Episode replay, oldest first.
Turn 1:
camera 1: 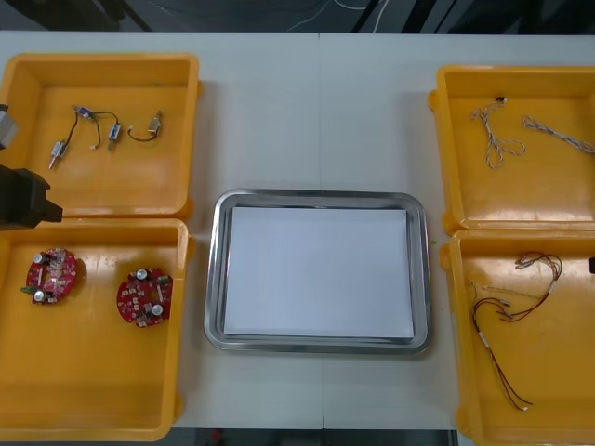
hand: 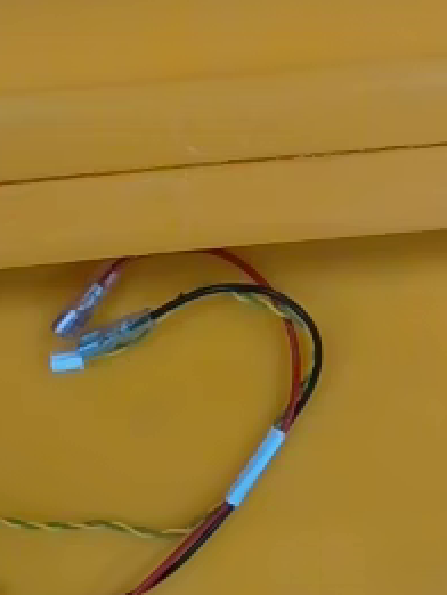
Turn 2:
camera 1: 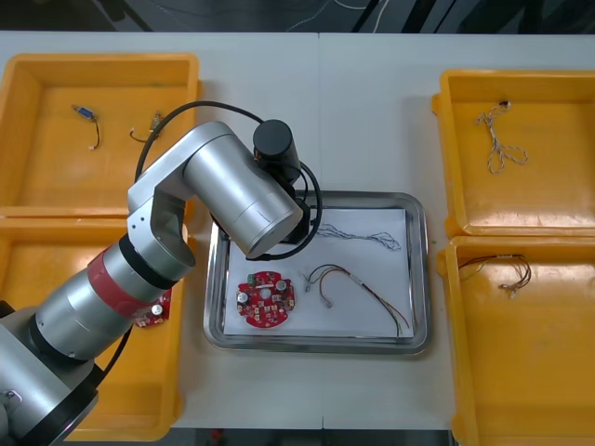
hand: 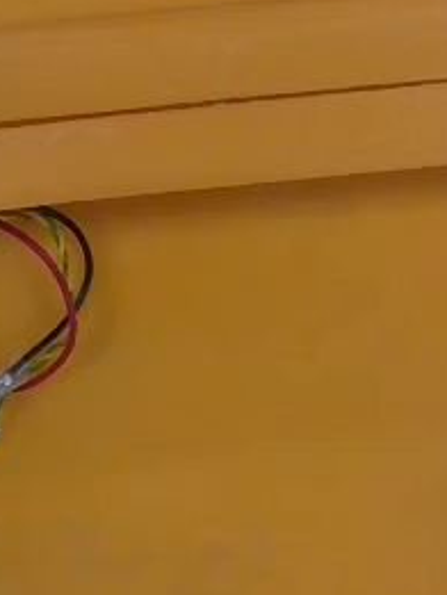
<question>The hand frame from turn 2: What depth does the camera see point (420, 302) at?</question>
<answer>~9.7 inches</answer>
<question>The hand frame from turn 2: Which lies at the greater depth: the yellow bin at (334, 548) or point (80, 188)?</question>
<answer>The yellow bin at (334, 548)</answer>
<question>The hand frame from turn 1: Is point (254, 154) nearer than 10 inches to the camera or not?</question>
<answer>Yes</answer>
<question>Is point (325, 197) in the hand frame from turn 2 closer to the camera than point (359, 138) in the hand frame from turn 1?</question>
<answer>No</answer>
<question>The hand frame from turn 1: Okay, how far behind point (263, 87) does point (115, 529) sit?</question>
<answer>~3.1 inches</answer>
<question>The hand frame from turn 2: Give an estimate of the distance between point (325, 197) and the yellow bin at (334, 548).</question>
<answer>~4.1 inches</answer>
